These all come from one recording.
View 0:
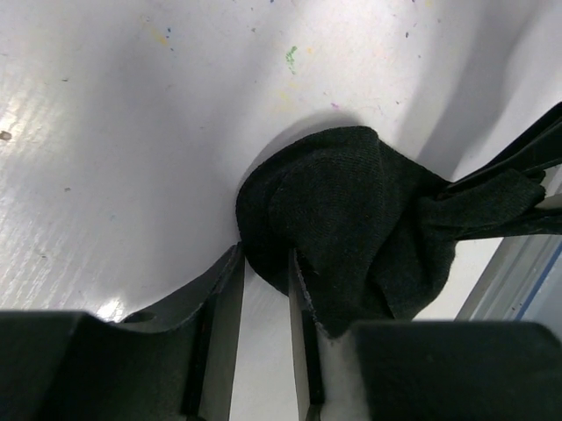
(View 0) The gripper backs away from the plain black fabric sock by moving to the left.
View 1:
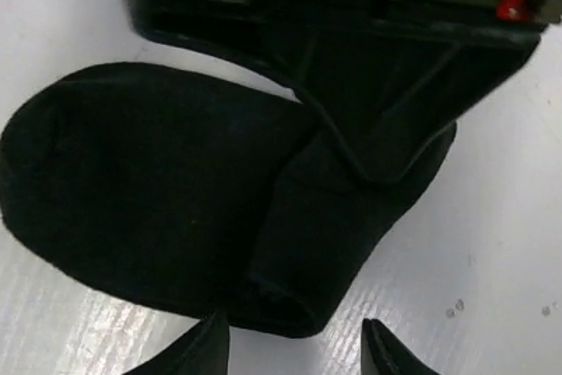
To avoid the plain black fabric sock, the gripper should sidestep right.
